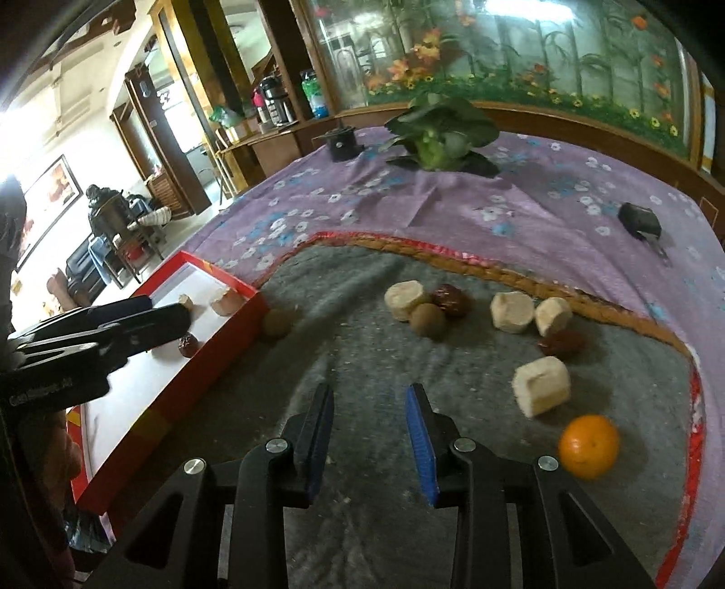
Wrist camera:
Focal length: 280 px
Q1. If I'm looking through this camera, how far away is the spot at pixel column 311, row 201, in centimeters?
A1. About 38cm.

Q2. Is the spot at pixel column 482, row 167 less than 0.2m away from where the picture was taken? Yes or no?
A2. No.

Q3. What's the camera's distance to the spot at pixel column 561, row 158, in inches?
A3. I'd estimate 13in.

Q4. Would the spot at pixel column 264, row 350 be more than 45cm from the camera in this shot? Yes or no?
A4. No.

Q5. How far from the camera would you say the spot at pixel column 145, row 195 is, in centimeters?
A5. It's roughly 311cm from the lens.

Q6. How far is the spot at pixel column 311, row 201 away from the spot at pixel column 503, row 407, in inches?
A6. 14in or so.

